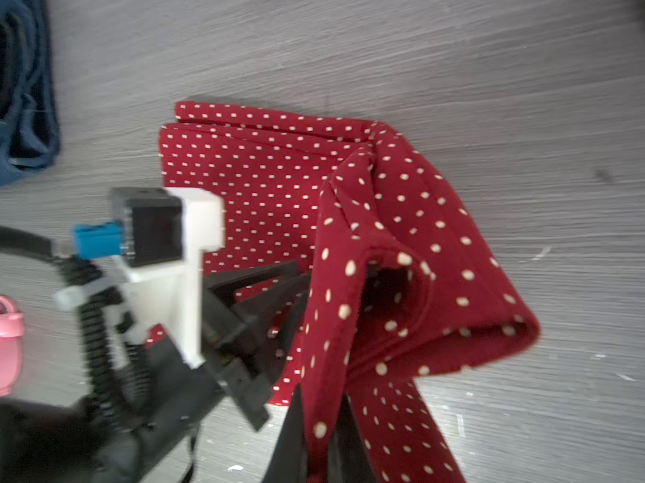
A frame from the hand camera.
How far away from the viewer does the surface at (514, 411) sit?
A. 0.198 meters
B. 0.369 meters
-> A
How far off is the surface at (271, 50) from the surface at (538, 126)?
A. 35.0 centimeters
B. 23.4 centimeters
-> B
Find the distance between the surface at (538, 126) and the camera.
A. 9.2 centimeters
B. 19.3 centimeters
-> B
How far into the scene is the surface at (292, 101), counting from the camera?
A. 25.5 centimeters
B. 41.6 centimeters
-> A
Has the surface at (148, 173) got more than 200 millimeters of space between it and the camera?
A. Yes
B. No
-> A
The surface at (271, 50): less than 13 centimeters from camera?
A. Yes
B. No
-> B
